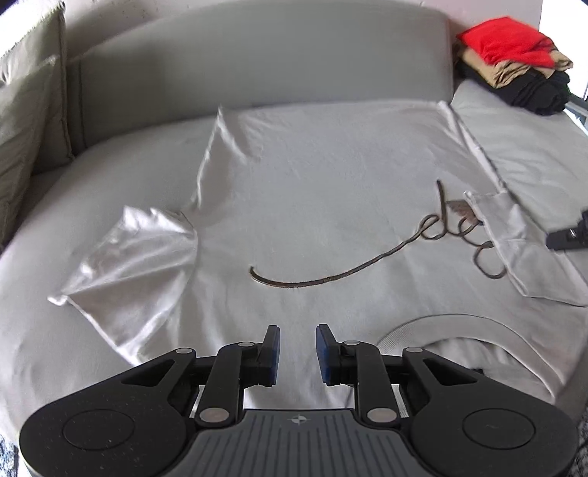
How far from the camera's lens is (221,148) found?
391 mm

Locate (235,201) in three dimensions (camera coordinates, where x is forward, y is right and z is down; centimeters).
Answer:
(30.2, -6.3, -4.0)

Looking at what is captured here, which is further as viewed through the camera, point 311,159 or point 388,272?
point 311,159

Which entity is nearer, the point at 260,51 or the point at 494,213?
the point at 494,213

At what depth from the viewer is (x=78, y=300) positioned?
0.209 metres

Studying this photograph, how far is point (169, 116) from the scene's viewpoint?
517 millimetres

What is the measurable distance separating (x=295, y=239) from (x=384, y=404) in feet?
0.648

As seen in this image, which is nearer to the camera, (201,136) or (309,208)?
(309,208)

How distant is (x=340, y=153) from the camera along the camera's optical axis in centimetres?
35.9

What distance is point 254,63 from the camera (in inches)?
18.61

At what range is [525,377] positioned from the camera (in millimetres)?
129

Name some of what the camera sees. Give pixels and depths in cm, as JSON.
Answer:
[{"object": "grey sofa seat", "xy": [117, 173], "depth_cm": 38.2}, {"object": "white T-shirt", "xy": [317, 208], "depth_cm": 28.3}, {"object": "thin brown looping script", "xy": [375, 258], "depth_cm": 22.5}]

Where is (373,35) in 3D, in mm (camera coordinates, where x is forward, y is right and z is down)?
(436, 149, -398)

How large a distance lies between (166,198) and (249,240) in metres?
0.138

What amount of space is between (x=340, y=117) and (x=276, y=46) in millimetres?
204

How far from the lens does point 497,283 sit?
0.631 ft

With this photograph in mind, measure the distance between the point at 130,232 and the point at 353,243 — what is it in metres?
0.231

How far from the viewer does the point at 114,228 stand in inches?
11.23
